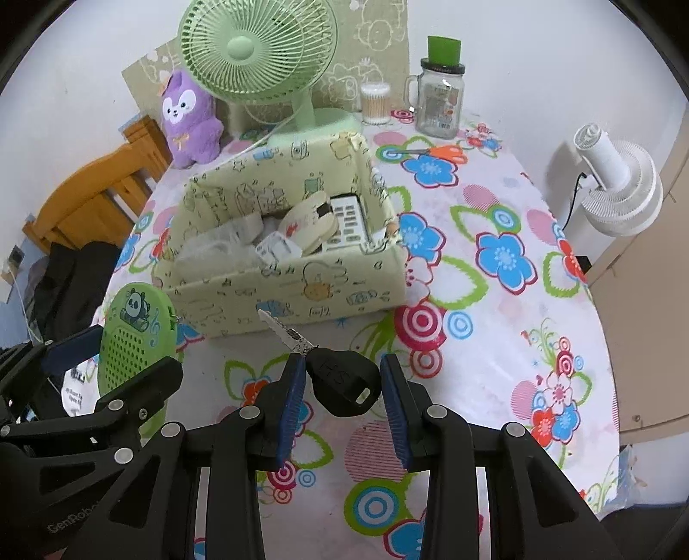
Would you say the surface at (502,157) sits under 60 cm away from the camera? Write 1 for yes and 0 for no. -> 1
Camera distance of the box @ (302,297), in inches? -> Somewhere near 7.6 in.
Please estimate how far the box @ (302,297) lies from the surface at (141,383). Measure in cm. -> Approximately 12.7 cm.
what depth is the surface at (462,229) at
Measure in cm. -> It's about 28.1 cm away.
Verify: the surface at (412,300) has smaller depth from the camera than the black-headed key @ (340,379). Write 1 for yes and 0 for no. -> 0
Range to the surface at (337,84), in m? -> About 0.405 m from the camera.
